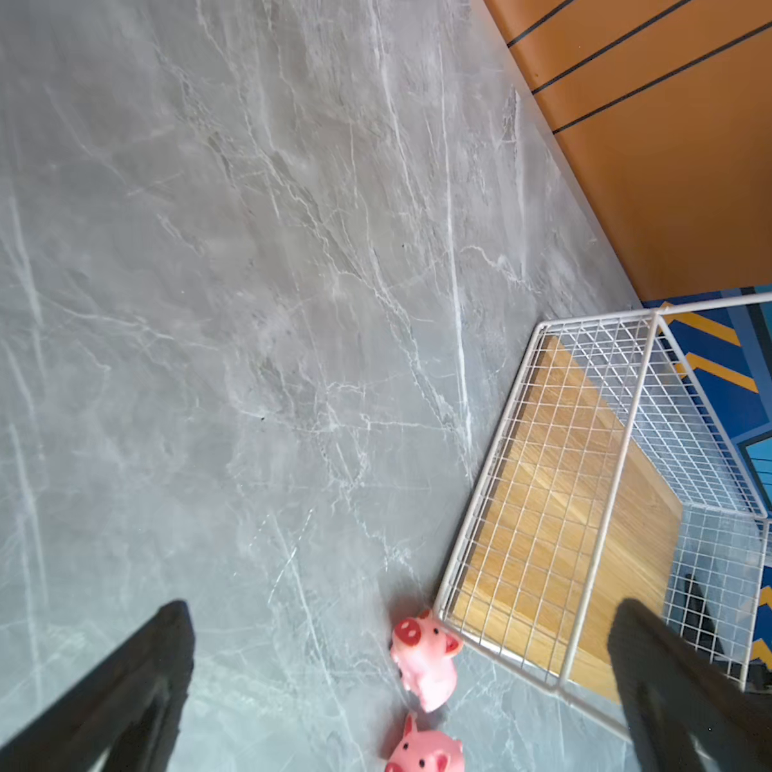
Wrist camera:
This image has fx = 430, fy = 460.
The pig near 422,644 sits 14.3 cm from the gripper's fingertips.
